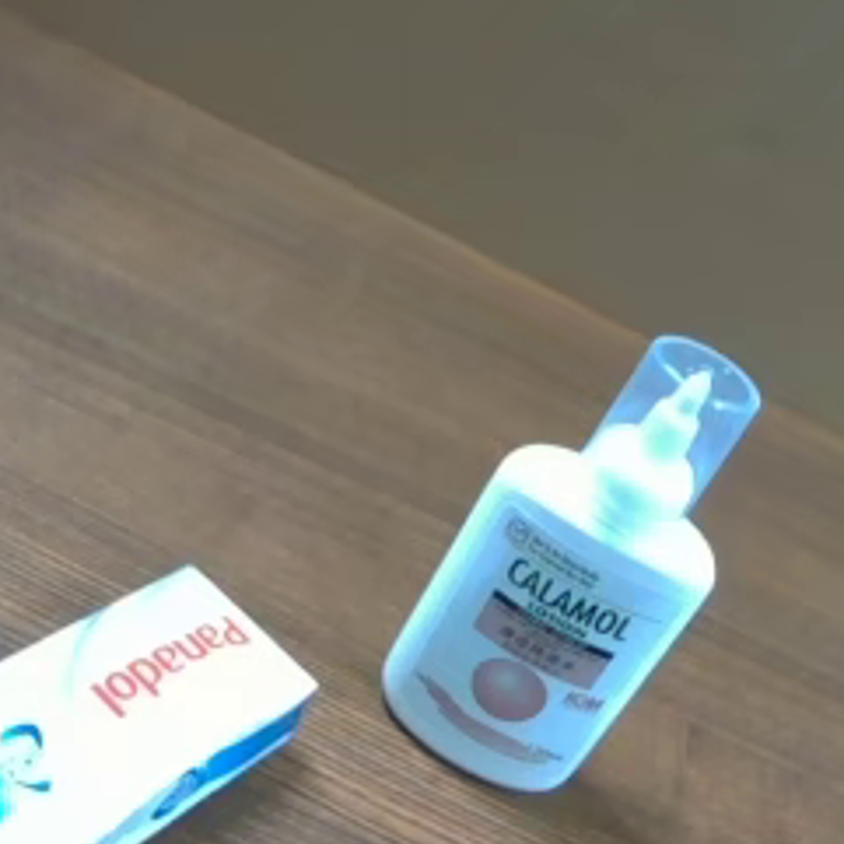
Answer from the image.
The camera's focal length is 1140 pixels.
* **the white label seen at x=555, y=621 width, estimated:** 2.1 inches
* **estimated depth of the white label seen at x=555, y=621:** 11.5 inches
